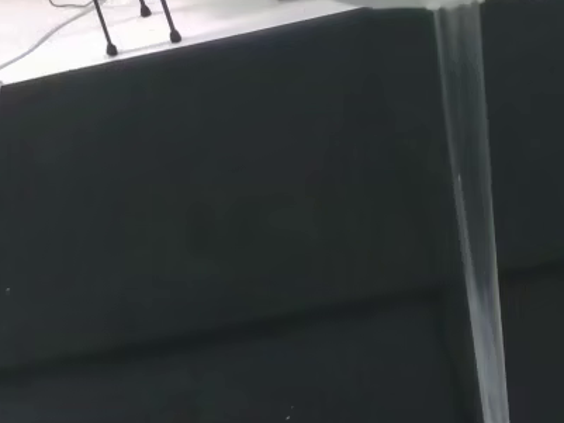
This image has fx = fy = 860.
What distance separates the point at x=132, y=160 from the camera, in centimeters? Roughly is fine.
It's 69 centimeters away.
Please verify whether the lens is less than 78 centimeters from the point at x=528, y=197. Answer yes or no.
yes
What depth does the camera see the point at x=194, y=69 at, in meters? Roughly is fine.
I'd estimate 0.77 meters.
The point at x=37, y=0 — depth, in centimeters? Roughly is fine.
About 264 centimeters.
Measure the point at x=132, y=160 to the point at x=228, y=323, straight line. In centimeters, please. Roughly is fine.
Looks like 20 centimeters.
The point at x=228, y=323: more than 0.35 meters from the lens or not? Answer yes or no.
yes
